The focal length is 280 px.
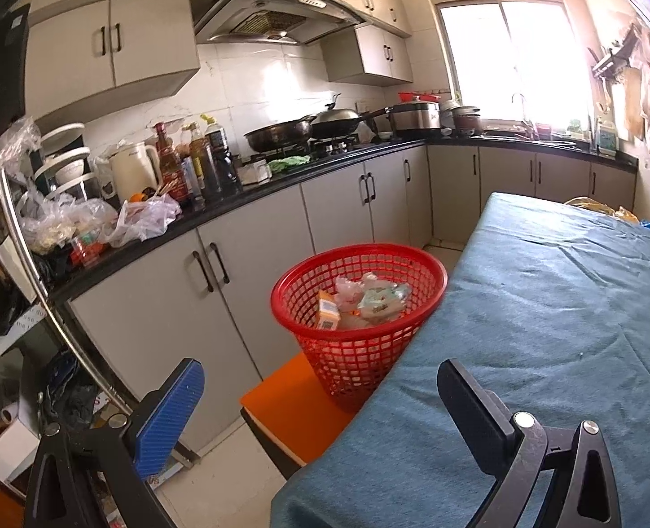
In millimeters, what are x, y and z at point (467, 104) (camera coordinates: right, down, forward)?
(1165, -1324, 1760)

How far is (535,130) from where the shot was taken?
4.402ft

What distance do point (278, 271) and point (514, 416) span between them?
87.7cm

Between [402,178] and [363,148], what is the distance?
0.976ft

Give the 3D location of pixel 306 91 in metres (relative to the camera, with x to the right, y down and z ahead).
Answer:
(-0.110, -1.098, 1.498)

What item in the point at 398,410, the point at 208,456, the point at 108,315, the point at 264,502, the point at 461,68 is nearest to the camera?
the point at 398,410

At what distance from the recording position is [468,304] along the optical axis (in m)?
0.246

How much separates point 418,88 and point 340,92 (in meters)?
0.727

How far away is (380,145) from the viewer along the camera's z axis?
1329 mm

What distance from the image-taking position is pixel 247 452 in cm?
77.6

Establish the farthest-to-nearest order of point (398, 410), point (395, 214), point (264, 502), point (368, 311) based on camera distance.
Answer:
point (395, 214) → point (264, 502) → point (368, 311) → point (398, 410)

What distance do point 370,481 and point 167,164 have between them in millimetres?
897

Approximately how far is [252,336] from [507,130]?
7.049ft

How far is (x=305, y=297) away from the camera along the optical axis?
391mm

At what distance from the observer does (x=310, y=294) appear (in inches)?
15.69

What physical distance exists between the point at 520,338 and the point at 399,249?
216 mm

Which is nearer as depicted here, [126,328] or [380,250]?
[380,250]

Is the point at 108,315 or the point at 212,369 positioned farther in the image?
the point at 212,369

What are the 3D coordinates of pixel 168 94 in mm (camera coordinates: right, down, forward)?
(-666, -744, 876)

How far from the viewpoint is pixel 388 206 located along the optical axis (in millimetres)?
1369

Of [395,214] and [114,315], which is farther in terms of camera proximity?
[395,214]

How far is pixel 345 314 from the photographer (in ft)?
1.080

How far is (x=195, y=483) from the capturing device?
2.151 ft
